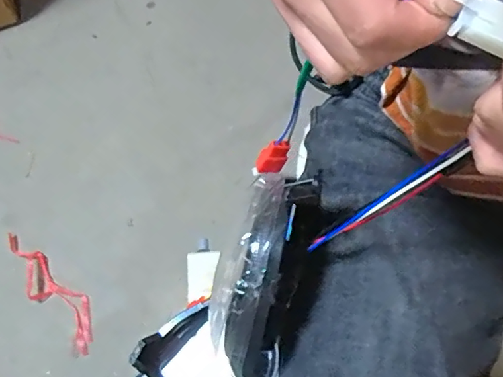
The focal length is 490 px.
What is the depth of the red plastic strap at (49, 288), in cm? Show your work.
Endpoints: (8, 238), (92, 339)
True size ≈ 20.2 cm
Apparent size = √((92 - 8)² + (339 - 238)²) = 131 px
Depth = focal length × true size / apparent size = 490 × 20.2 / 131 = 75.6 cm
